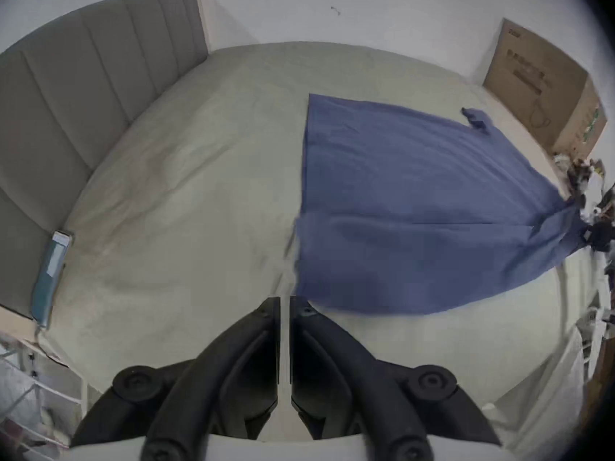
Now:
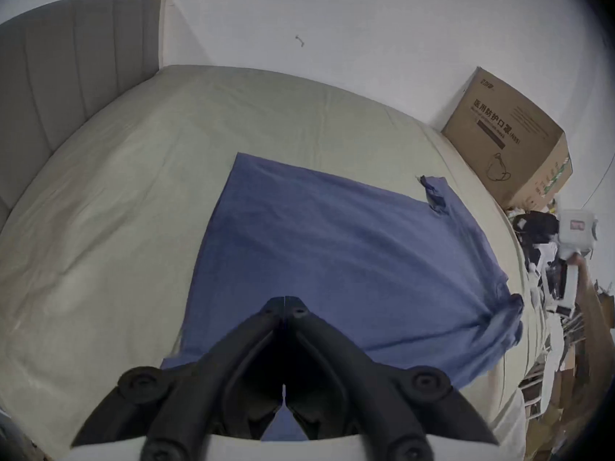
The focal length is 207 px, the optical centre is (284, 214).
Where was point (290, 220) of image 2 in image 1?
[369, 135]
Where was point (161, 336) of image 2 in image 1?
[280, 215]
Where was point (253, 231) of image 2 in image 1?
[342, 141]
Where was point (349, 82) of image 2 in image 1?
[388, 43]
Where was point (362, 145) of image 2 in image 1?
[412, 90]
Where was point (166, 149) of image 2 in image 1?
[250, 100]
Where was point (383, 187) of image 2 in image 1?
[437, 118]
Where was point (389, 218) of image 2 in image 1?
[446, 139]
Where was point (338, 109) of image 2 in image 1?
[384, 65]
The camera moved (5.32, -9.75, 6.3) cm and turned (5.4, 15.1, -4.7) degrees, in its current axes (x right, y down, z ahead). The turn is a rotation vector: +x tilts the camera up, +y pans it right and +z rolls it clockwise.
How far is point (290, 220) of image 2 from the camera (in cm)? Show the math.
Match in image 1: (369, 135)
Lens distortion: too large to triangulate
Estimated depth ~ 27.4 cm
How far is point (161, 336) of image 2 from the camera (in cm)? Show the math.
Match in image 1: (280, 215)
Lens distortion: too large to triangulate
Estimated depth ~ 15.3 cm
